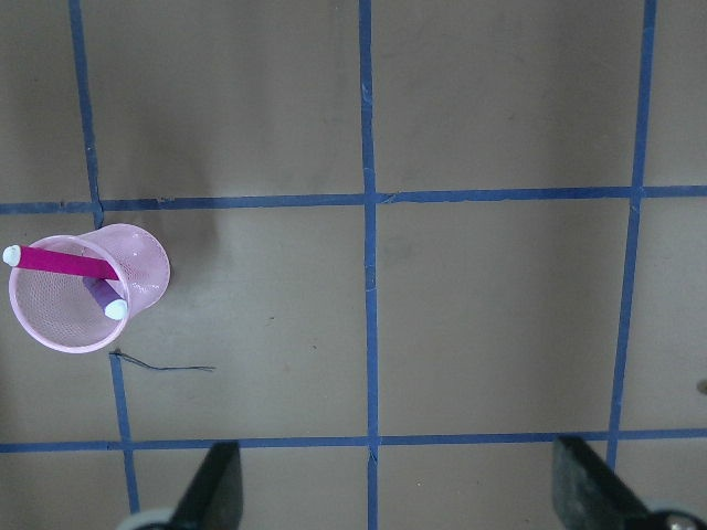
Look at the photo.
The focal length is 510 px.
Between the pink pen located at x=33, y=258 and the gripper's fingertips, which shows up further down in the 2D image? The gripper's fingertips are further down in the 2D image.
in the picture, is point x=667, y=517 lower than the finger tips Yes.
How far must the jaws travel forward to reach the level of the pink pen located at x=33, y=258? About 20.3 centimeters, forward only.
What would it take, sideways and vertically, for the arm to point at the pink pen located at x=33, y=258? Go 23.8 centimeters left and 4.0 centimeters up.
